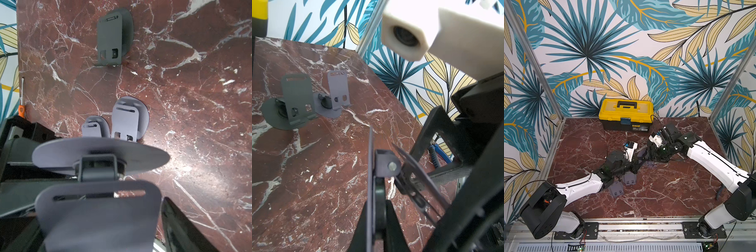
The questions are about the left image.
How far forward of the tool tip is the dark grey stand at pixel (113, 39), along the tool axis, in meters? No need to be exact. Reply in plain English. 0.24 m.
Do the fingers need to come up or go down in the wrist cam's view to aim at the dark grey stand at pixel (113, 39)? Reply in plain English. Camera frame says up.
